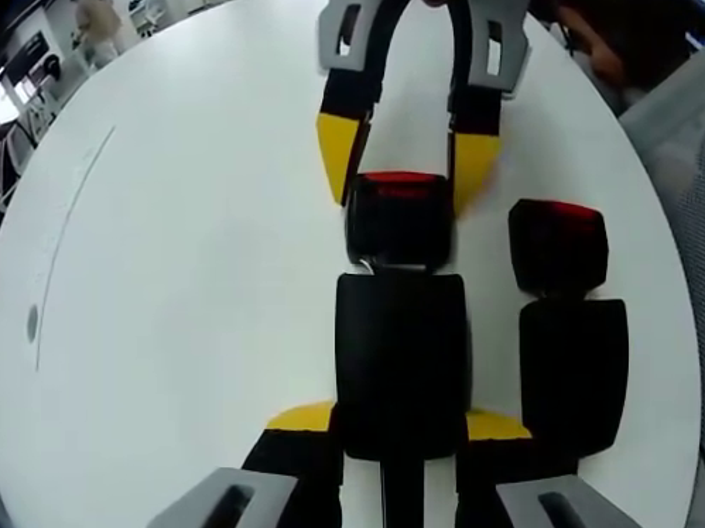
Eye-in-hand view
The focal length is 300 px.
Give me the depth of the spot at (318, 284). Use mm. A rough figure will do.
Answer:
About 153 mm
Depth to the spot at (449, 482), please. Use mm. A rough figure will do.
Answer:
About 111 mm
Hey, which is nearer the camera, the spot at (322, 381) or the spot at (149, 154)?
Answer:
The spot at (322, 381)
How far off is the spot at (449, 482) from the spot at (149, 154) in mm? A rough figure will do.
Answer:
About 323 mm
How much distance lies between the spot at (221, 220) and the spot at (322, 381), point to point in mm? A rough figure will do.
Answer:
About 114 mm
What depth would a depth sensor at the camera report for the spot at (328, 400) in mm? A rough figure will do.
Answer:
About 132 mm
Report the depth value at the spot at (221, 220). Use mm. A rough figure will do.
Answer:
About 175 mm
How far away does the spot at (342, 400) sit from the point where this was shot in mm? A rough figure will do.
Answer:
About 108 mm
